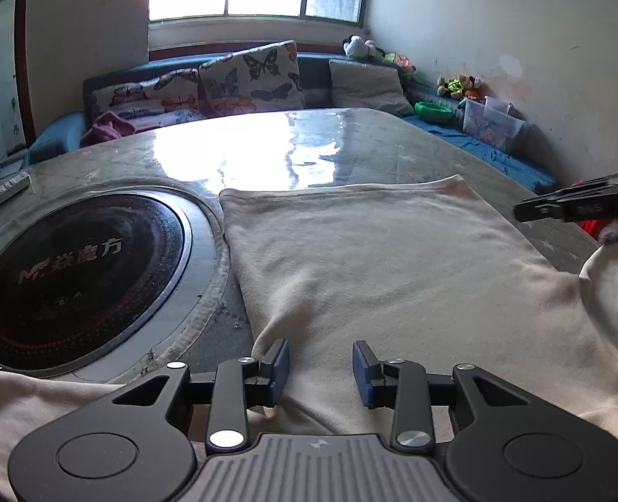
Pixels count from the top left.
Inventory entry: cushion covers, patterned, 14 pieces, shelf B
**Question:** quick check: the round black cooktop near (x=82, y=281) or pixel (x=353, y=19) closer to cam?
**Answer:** The round black cooktop near (x=82, y=281)

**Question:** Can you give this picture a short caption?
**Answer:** Cream fabric on a shiny table

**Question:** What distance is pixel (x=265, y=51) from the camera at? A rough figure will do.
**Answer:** 1.6 m

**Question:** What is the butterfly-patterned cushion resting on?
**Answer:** The blue sofa

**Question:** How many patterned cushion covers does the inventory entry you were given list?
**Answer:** The entry lists 14 pieces.

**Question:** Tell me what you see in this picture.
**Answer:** A cream piece of fabric lies on a shiny grey table beside a round black panel, with black gripper fingers in front and a blue sofa with cushions behind.

